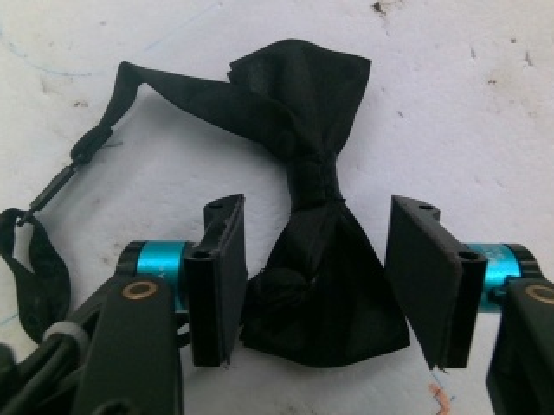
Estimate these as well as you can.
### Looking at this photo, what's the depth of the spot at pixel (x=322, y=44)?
Roughly 13.9 cm.

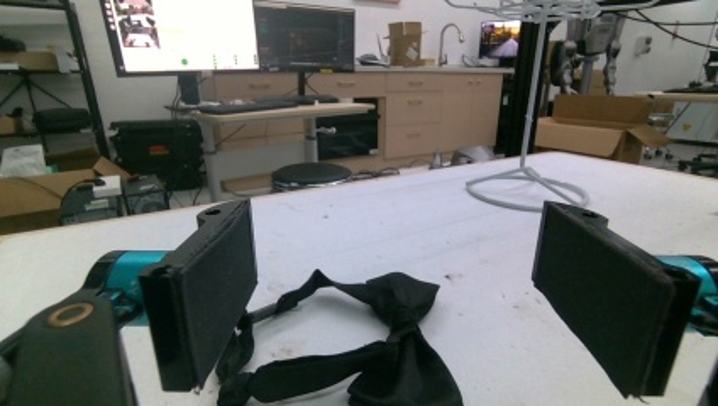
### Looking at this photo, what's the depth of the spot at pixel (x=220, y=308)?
Roughly 8.0 cm.

